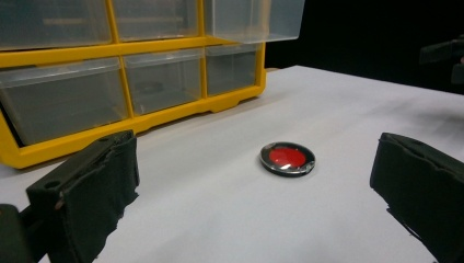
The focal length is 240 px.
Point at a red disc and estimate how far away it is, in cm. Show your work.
Pixel: (283, 156)
Edge pixels: (269, 155), (305, 159)
Apparent size = sqrt((305 - 269)**2 + (159 - 155)**2) = 36 px
Physical size ~ 4.0 cm
Distance from the camera = focal length * physical size / apparent size = 240 * 4.0 / 36 = 26.7 cm
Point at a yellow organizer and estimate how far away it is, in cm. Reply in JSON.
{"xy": [20, 156], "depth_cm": 24.6}
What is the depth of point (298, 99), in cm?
46.9
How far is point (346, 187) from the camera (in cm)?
23.7
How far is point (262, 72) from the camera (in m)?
0.445
